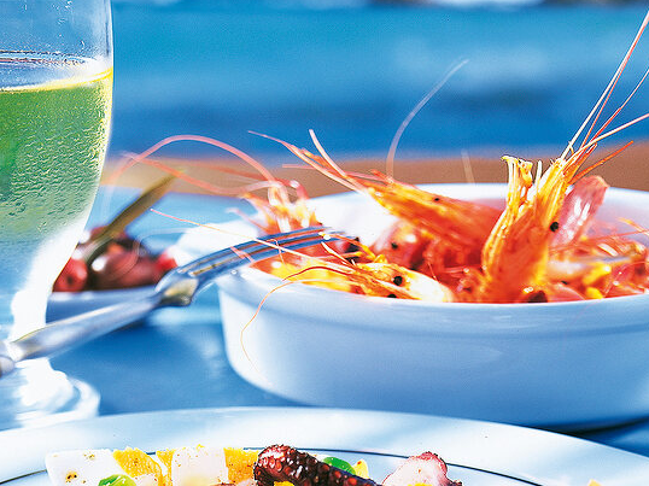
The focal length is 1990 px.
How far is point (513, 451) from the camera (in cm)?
57.2
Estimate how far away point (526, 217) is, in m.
0.724
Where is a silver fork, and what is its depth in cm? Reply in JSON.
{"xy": [40, 343], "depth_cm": 62.6}
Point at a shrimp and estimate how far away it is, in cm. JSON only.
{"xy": [524, 230], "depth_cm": 72.5}
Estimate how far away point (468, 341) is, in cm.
61.2
